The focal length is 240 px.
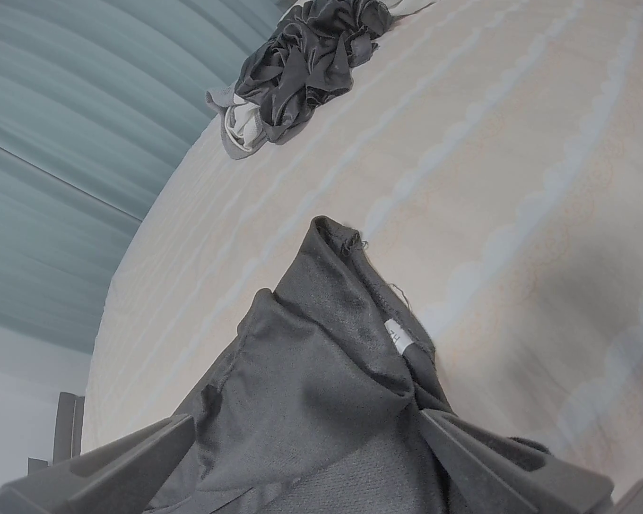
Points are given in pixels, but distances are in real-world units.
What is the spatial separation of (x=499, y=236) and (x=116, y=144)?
1.697 metres

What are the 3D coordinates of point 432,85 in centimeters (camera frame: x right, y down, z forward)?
(10.3, -16.0, 19.7)

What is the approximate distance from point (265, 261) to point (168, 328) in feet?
0.693

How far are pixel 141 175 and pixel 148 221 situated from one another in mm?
564

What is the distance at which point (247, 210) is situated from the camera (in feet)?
0.964

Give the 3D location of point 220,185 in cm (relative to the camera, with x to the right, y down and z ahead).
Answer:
(-17.7, -13.2, 41.4)

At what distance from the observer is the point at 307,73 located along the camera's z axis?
0.301 metres

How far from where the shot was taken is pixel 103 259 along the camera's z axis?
1.362 metres

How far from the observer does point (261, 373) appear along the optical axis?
0.497 ft

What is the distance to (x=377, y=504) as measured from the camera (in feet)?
0.241

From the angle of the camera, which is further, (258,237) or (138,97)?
(138,97)

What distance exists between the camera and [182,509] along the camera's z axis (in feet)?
0.406

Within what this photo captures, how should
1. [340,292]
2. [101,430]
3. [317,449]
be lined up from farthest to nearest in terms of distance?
[101,430] → [340,292] → [317,449]

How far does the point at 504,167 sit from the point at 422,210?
5.8cm

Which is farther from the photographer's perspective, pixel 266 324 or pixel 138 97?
pixel 138 97

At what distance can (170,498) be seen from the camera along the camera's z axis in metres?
0.142

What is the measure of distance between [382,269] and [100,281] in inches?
84.16

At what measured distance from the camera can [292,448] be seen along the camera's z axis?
0.358ft

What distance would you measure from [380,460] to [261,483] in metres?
0.082

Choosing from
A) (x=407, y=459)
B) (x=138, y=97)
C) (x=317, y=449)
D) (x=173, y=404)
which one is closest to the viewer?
(x=407, y=459)

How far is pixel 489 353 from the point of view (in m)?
0.093

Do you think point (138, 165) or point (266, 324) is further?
point (138, 165)

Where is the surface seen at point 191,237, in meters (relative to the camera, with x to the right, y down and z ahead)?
(-0.226, -0.040, 0.397)
